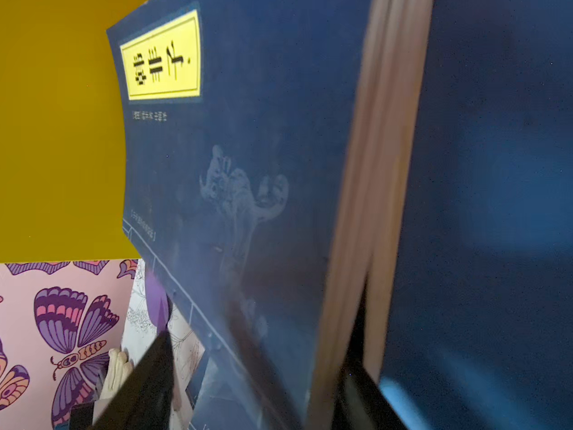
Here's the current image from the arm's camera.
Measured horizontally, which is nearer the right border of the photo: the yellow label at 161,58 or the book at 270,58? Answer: The book.
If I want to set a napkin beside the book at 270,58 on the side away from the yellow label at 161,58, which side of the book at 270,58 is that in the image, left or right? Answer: Right.
